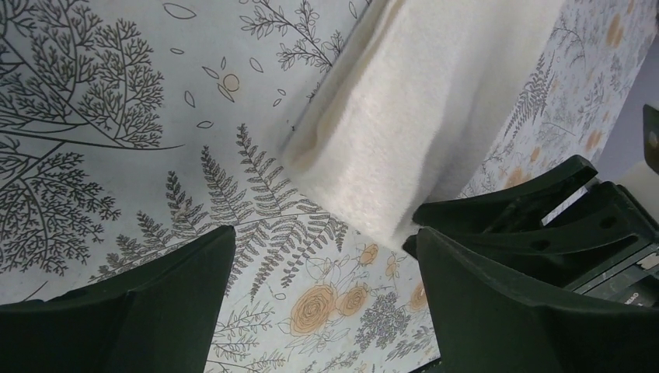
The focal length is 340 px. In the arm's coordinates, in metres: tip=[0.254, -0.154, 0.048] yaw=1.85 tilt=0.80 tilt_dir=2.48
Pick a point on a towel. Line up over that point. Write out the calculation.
Towel: at (388, 145)
Going straight down, the gripper lands at: (274, 199)
Offset right in the image ~ 0.076 m
Offset up in the image ~ 0.018 m
Image right, in the arm's axes = (cos(yaw), sin(yaw)) = (cos(1.85), sin(1.85)) = (-0.276, 0.961)
Image up, in the arm's axes = (-sin(yaw), cos(yaw)) = (-0.961, -0.276)
Move = offset right * image right + offset up * image up = 0.076 * (-0.276, 0.961) + 0.018 * (-0.961, -0.276) = (-0.038, 0.068) m
New position = tip + move = (0.254, -0.154) + (-0.038, 0.068) = (0.216, -0.086) m
Length of the move = sqrt((-0.038)**2 + 0.068**2) = 0.078 m
Lined up before moving (within 0.02 m)? 0.078 >= 0.02, so no
